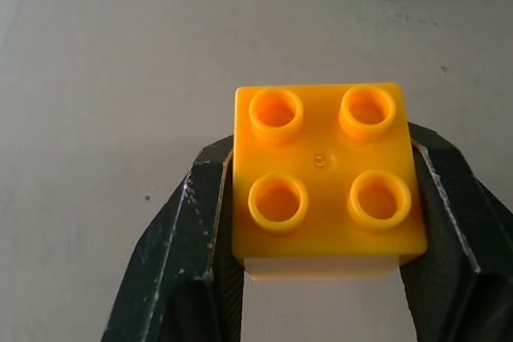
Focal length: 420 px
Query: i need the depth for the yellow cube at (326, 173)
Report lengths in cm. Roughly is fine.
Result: 8 cm
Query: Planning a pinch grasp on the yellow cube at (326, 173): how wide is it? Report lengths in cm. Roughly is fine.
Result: 3 cm
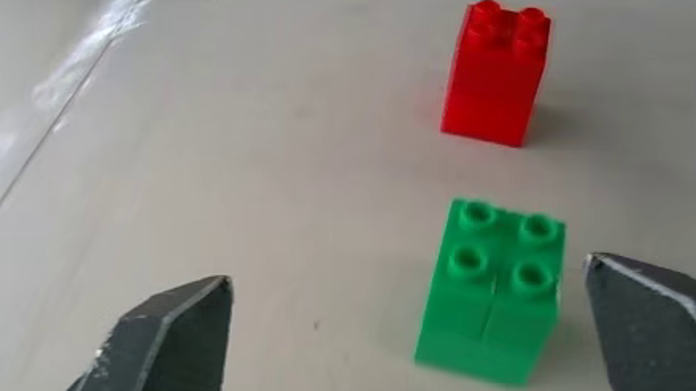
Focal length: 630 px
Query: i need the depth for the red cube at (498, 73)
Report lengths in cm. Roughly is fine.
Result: 22 cm
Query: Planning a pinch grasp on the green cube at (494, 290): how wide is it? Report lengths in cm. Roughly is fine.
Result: 3 cm
